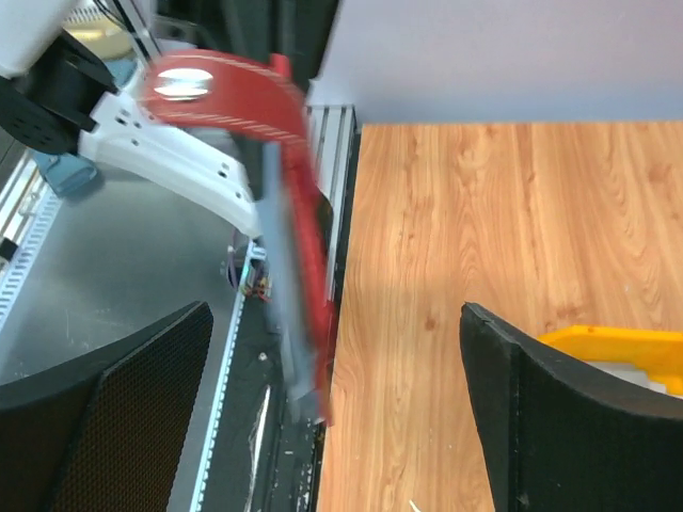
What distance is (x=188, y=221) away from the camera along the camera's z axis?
0.699m

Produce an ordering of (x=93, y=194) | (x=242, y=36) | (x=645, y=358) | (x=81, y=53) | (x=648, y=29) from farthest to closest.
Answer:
(x=93, y=194) → (x=648, y=29) → (x=645, y=358) → (x=81, y=53) → (x=242, y=36)

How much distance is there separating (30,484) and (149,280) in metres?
0.629

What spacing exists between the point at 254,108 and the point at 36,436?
0.252 ft

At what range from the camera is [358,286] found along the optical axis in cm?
60.7

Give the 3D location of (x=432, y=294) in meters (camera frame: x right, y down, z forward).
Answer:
(0.117, 0.050, 0.586)

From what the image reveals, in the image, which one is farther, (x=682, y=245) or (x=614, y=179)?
(x=614, y=179)

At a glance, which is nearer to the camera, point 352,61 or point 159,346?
point 159,346

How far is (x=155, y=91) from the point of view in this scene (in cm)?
10.3

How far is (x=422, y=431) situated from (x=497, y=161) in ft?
1.323

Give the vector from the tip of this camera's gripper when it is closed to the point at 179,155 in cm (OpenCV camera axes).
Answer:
(-15.8, -11.9, 31.0)

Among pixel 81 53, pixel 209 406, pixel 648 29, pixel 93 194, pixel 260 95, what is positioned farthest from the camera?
pixel 93 194

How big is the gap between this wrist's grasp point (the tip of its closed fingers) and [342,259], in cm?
48.5

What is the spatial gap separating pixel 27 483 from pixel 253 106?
0.083m

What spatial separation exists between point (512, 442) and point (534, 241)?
554mm

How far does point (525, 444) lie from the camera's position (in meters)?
0.092

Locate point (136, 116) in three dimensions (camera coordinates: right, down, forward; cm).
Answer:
(-19.8, -13.4, 44.5)

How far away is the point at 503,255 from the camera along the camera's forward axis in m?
0.600

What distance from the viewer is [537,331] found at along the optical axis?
54.4 cm

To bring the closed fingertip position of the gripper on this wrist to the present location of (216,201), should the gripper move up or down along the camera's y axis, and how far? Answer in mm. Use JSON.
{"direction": "up", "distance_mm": 76}

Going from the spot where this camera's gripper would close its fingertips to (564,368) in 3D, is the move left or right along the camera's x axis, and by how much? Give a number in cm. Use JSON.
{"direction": "right", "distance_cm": 4.6}

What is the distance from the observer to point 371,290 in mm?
602

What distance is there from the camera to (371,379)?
54.3cm

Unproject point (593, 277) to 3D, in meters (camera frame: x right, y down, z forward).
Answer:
(0.317, 0.028, 0.566)

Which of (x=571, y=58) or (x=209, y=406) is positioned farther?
(x=571, y=58)

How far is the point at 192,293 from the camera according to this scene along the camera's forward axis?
0.633 m

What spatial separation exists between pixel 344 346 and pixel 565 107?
0.520m
